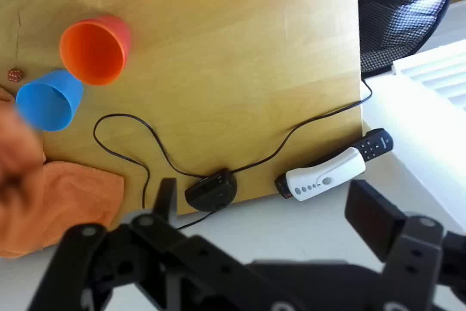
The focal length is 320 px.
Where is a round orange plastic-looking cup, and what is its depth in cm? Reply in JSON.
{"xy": [95, 38], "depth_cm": 45.0}
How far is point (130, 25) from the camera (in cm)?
46.1
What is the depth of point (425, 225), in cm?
11.2
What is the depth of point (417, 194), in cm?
52.9
